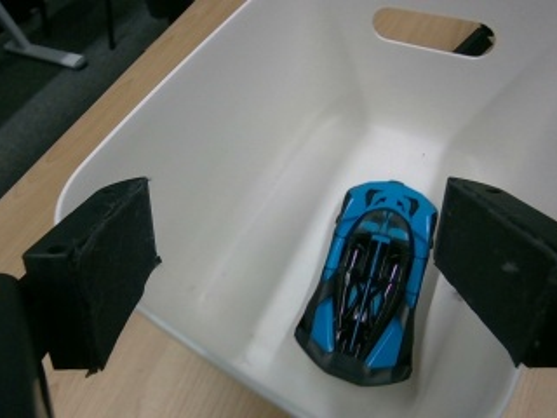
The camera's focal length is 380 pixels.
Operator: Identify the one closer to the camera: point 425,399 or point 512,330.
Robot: Should be point 512,330.
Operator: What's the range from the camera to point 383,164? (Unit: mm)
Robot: Close to 330 mm.
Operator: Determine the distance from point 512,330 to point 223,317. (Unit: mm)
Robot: Approximately 219 mm.
